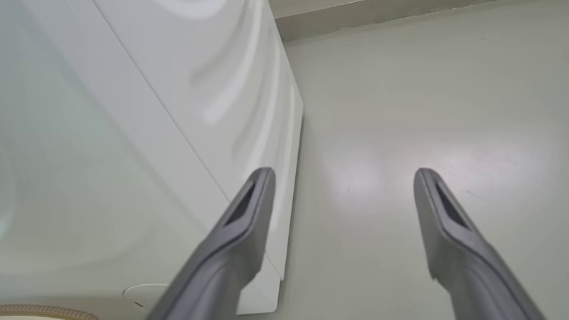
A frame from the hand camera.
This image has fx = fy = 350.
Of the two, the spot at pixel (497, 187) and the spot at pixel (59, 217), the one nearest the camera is the spot at pixel (59, 217).
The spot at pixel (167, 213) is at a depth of 0.308 m.
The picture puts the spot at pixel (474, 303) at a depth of 0.064 m.
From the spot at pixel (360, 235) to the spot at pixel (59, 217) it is 0.367 m.
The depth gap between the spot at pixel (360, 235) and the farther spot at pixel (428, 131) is 0.087 m.
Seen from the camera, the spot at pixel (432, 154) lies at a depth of 0.579 m.
